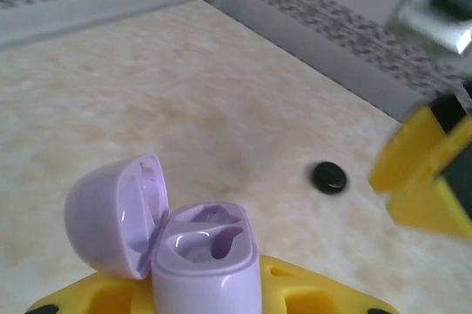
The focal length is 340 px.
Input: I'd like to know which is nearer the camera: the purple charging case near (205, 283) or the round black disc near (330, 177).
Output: The purple charging case.
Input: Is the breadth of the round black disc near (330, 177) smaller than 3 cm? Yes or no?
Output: No.
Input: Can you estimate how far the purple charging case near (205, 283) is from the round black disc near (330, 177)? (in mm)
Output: 406 mm.
